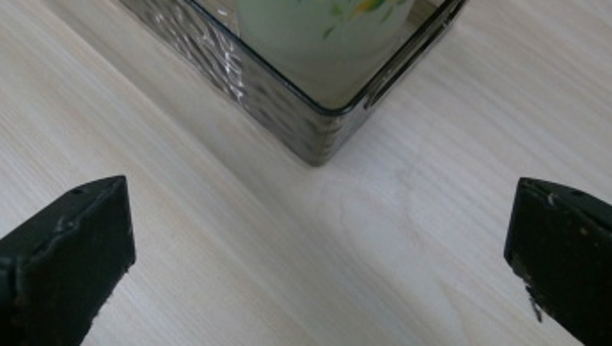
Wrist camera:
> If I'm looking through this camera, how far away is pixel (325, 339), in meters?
0.20 meters
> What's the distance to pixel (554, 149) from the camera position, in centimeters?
24 centimeters
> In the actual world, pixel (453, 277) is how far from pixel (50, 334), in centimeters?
20 centimeters
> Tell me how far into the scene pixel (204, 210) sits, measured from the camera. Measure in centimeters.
22 centimeters
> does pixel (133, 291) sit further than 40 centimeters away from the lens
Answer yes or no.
no
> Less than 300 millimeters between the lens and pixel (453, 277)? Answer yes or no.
yes
